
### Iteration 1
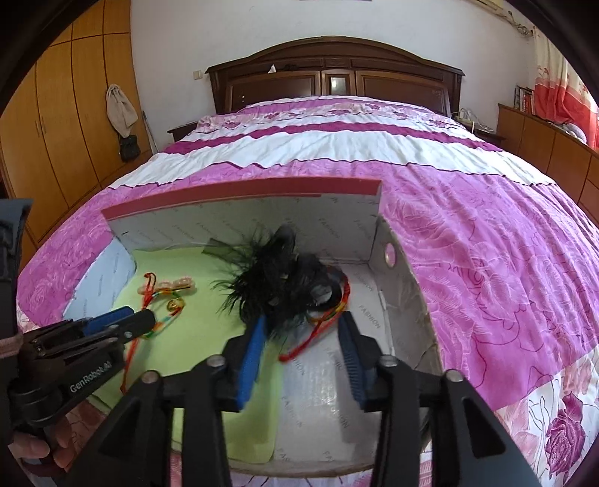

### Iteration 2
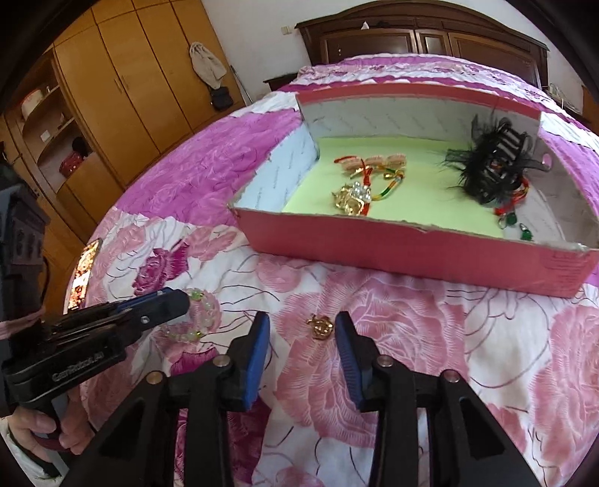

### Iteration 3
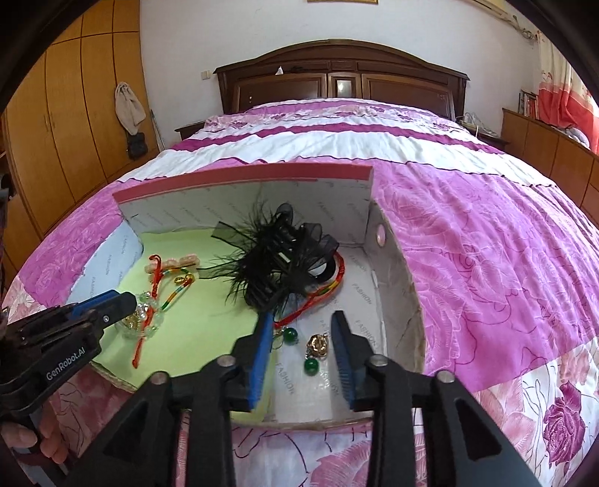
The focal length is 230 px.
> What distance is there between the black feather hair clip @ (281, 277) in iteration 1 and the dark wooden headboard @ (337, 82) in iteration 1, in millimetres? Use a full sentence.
The 3D distance between the black feather hair clip @ (281, 277) in iteration 1 and the dark wooden headboard @ (337, 82) in iteration 1 comes to 1748 mm.
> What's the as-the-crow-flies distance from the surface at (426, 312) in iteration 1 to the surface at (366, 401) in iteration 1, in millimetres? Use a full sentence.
The vector from the surface at (426, 312) in iteration 1 to the surface at (366, 401) in iteration 1 has a length of 62 mm.
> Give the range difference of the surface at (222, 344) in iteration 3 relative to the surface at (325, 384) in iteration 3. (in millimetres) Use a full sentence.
The distance from the camera to the surface at (222, 344) in iteration 3 exceeds that to the surface at (325, 384) in iteration 3 by 26 mm.
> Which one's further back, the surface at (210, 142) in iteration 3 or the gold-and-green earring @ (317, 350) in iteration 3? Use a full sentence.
Comparing the gold-and-green earring @ (317, 350) in iteration 3 and the surface at (210, 142) in iteration 3, the more distant object is the surface at (210, 142) in iteration 3.
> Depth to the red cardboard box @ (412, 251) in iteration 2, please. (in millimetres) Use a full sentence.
From where the picture was taken, the red cardboard box @ (412, 251) in iteration 2 is about 110 mm away.
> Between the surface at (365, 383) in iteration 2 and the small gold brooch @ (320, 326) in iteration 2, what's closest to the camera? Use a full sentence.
Comparing the surface at (365, 383) in iteration 2 with the small gold brooch @ (320, 326) in iteration 2, the nearer to the camera is the surface at (365, 383) in iteration 2.
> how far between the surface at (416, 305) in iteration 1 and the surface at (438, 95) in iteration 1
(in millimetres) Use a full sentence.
As the crow flies, the surface at (416, 305) in iteration 1 to the surface at (438, 95) in iteration 1 is 1917 mm.
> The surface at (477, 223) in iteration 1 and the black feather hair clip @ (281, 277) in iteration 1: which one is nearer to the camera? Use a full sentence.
Measured from the camera, the closer of the surface at (477, 223) in iteration 1 and the black feather hair clip @ (281, 277) in iteration 1 is the black feather hair clip @ (281, 277) in iteration 1.
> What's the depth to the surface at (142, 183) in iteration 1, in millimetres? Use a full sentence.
The surface at (142, 183) in iteration 1 lies at roughly 463 mm from the camera.
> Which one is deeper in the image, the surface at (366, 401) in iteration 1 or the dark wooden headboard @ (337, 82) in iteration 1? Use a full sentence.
Looking at the dark wooden headboard @ (337, 82) in iteration 1 and the surface at (366, 401) in iteration 1, the one further back is the dark wooden headboard @ (337, 82) in iteration 1.
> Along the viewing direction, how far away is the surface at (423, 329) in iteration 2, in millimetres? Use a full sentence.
The z-distance from the camera to the surface at (423, 329) in iteration 2 is 109 mm.
